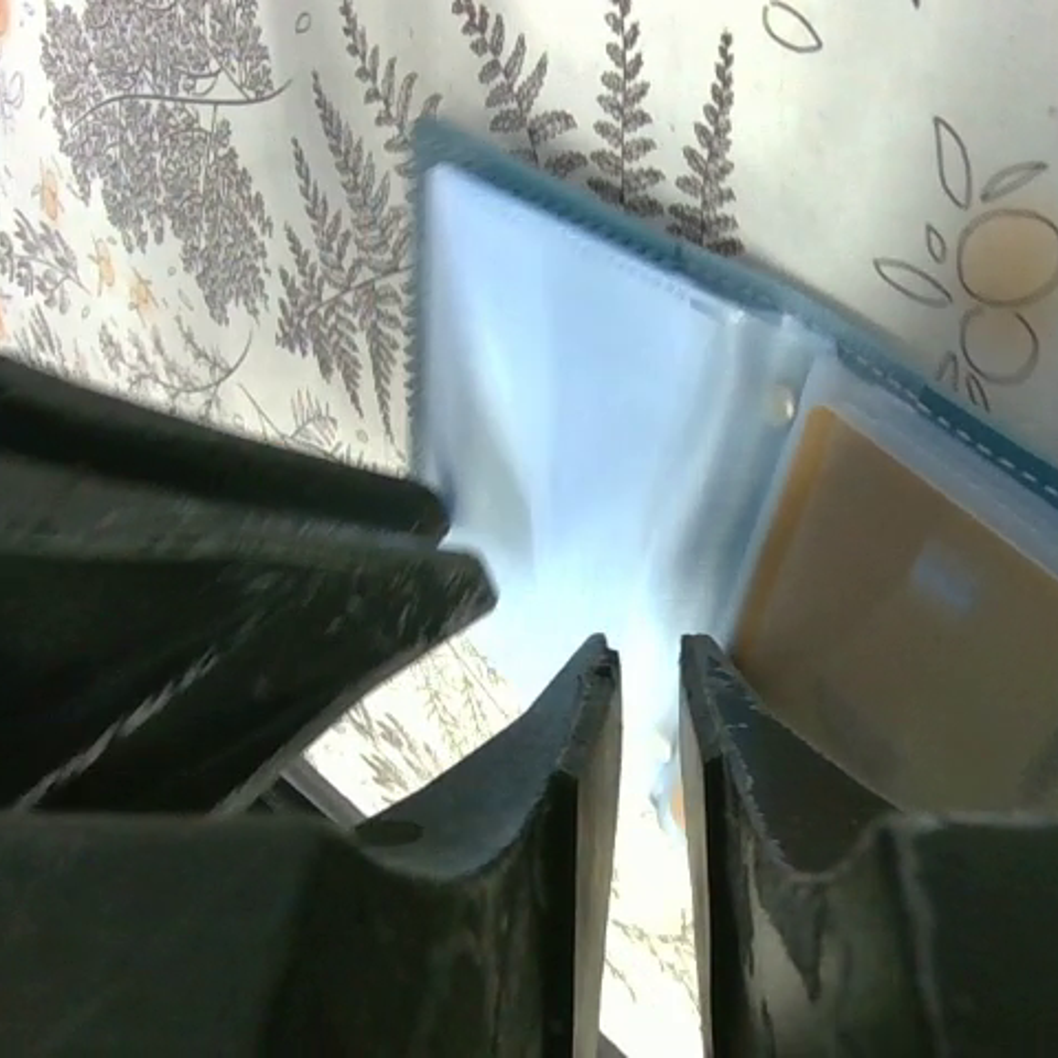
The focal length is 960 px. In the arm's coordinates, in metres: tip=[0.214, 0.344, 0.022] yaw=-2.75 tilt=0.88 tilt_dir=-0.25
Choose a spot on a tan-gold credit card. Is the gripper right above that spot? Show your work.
Tan-gold credit card: pixel (953, 673)
Spot straight below the gripper: (721, 620)
Offset right in the picture ~ 0.047 m
Offset up in the picture ~ 0.013 m (measured parallel to the ground, though from here the point appears below the landing spot)
Picture right, in the arm's axes = (cos(yaw), sin(yaw)) = (cos(-2.75), sin(-2.75)) = (-0.924, -0.382)
Picture up, in the arm's axes = (-sin(yaw), cos(yaw)) = (0.382, -0.924)
Move = offset right * picture right + offset up * picture up = 0.047 * (-0.924, -0.382) + 0.013 * (0.382, -0.924) = (-0.038, -0.030) m
Goal = tip + move = (0.214, 0.344) + (-0.038, -0.030) = (0.176, 0.314) m
Distance to move = sqrt((-0.038)**2 + (-0.030)**2) = 0.048 m
Lined up (within 0.02 m)? 0.048 >= 0.02, so no
